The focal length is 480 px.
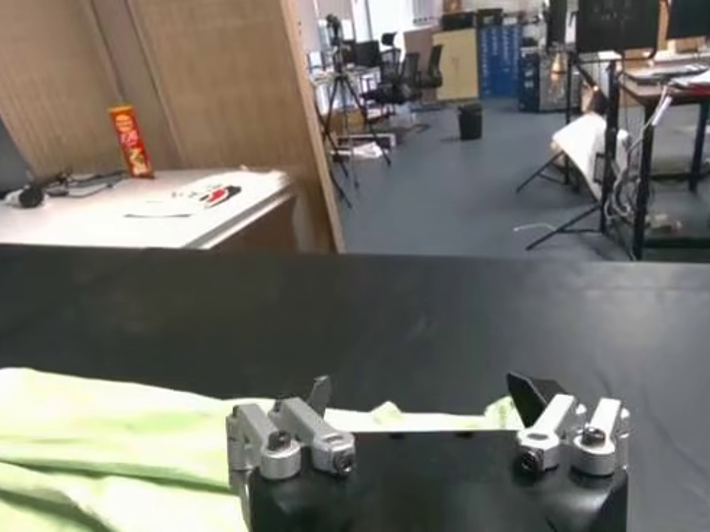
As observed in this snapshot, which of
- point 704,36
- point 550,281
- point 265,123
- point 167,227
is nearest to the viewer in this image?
point 550,281

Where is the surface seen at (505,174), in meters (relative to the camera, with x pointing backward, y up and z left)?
(-3.734, 0.736, -1.207)

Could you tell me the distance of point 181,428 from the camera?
394 mm

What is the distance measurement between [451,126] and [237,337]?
568.8cm

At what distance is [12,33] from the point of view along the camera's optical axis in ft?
6.087

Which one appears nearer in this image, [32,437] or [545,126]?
[32,437]

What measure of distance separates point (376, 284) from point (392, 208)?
283.7 cm

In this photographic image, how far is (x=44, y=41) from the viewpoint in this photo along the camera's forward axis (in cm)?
187.1

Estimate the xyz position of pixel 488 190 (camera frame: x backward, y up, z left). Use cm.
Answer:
(-342.5, 55.6, -97.7)

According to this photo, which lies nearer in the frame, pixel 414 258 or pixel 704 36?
pixel 414 258

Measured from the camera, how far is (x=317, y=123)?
1.157 metres

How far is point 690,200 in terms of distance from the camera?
2.643 m

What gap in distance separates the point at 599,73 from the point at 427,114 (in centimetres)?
358.6

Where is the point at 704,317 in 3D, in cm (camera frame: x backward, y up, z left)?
(-43.6, -5.0, -34.4)

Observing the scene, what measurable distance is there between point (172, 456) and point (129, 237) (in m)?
0.727

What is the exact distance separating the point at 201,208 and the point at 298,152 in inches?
25.12

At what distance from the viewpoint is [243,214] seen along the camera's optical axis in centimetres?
110.8

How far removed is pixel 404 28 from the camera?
668.1 centimetres

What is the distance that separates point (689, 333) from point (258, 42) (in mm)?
1433

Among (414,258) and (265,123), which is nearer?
(414,258)

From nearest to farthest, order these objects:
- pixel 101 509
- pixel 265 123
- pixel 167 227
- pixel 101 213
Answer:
pixel 101 509 < pixel 167 227 < pixel 101 213 < pixel 265 123

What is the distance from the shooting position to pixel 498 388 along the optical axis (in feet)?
1.326

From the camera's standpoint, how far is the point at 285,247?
4.650 feet
